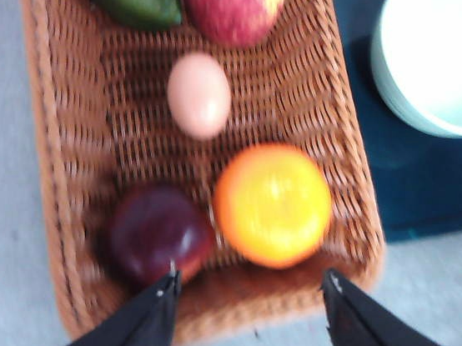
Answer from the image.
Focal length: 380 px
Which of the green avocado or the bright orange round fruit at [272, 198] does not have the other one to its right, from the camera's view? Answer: the bright orange round fruit
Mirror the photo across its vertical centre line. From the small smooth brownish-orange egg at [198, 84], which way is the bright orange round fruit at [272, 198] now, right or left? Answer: left
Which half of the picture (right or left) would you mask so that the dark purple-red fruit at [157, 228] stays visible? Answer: right
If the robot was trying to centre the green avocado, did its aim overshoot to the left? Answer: no
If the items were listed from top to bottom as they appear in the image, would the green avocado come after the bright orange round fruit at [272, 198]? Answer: no
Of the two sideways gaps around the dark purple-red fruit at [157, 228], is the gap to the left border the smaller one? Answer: yes
